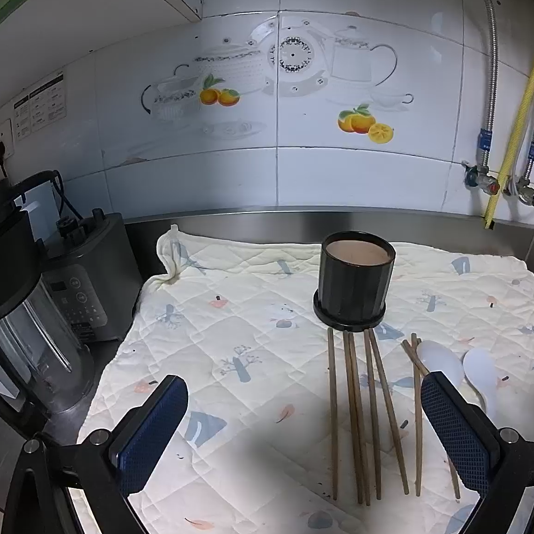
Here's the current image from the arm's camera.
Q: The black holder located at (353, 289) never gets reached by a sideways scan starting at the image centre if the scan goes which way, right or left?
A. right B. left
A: B
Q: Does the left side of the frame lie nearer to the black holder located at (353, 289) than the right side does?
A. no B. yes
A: A
